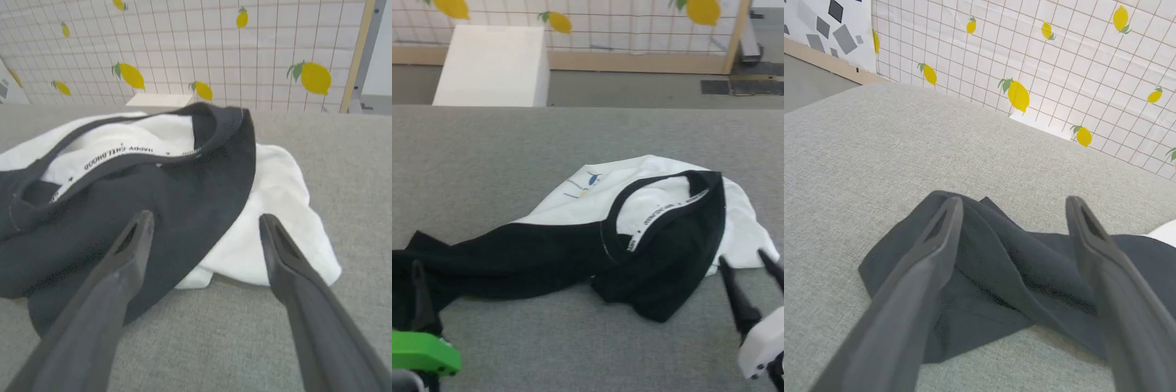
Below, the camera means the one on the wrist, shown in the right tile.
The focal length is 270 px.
**Question:** Tell me how far into the scene the surface at 1123,123 sits, measured from the camera.
[a] 160.2 cm [b] 316.0 cm [c] 41.2 cm [d] 81.2 cm
**Answer:** d

**Question:** From this vantage point, how far off is the surface at 1002,170?
[a] 8.8 cm [b] 16.5 cm [c] 30.9 cm [d] 57.7 cm
**Answer:** c

**Question:** How much extra distance from the camera does the surface at 929,103 have compared with the surface at 795,371?
[a] 40.7 cm [b] 26.6 cm
**Answer:** b

